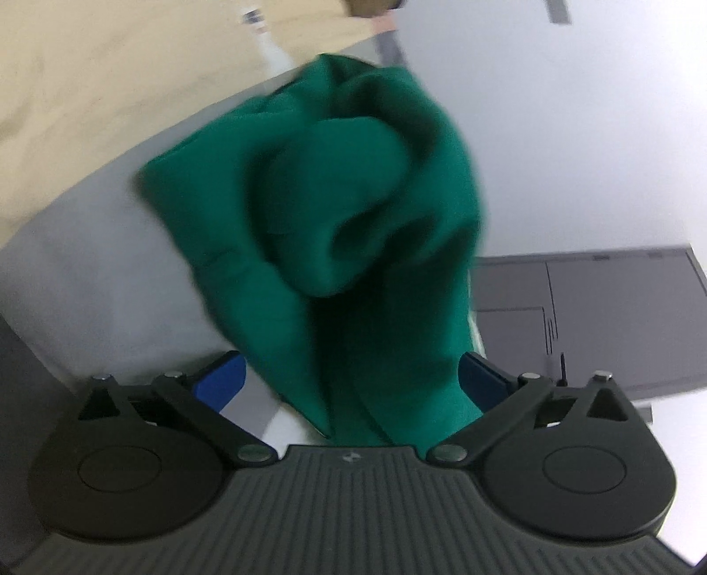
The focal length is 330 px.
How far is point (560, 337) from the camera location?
132.0 centimetres

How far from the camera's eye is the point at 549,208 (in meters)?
1.486

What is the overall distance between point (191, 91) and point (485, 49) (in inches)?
55.61

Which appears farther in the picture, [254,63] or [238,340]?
[254,63]

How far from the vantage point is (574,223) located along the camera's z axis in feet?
4.872

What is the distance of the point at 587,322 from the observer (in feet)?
4.249

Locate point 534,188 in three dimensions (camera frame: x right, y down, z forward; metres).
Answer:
(0.908, -0.478, 1.439)

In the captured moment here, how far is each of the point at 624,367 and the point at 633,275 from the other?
0.578 meters

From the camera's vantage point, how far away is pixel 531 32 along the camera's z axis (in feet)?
3.002

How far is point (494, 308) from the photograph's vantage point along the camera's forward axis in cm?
160.1

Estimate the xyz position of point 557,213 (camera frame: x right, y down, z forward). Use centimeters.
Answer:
(107.6, -37.4, 149.0)

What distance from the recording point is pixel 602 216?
54.60 inches

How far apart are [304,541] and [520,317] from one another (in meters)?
1.684

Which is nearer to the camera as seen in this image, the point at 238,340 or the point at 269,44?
the point at 238,340

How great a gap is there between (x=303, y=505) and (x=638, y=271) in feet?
6.574

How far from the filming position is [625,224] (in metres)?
1.359

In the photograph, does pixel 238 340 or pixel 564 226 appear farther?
pixel 564 226

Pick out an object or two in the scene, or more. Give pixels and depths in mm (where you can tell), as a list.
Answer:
- green sweatshirt (353, 230)
- grey cabinet (596, 319): 1282 mm
